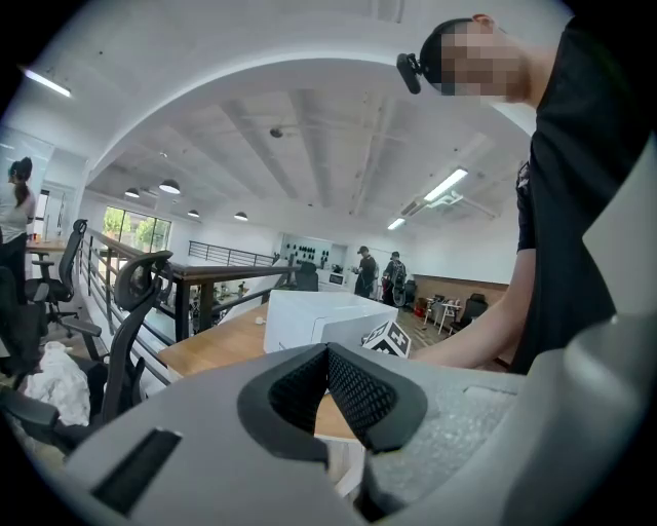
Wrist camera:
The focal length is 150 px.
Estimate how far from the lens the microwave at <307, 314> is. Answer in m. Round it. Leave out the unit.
0.4
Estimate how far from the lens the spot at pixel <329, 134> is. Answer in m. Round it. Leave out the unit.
2.5
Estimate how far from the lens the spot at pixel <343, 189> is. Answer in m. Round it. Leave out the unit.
4.7
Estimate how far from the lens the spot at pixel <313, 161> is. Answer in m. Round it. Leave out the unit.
3.4
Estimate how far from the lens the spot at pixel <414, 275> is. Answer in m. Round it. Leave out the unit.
5.6
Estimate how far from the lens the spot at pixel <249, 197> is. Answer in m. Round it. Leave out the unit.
5.8
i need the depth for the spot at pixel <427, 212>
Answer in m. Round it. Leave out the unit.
4.0
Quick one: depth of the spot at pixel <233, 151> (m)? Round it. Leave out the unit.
3.3
